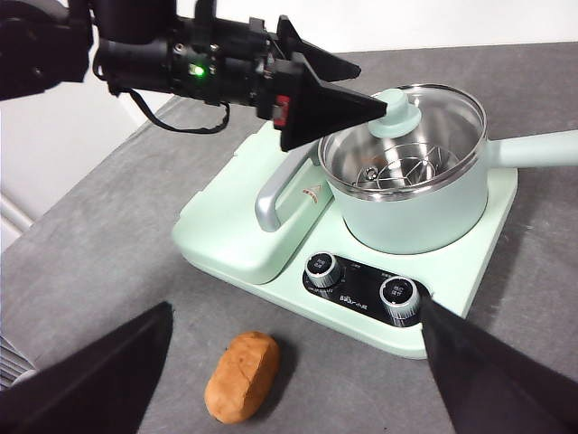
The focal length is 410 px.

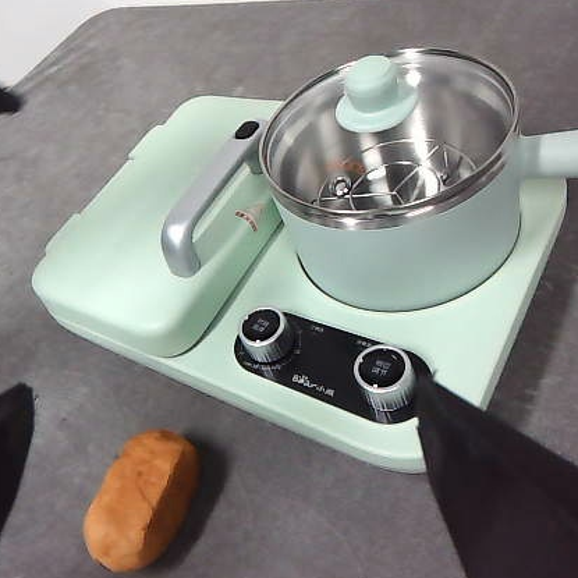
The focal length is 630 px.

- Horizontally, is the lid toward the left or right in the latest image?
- Right.
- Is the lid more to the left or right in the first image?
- Right.
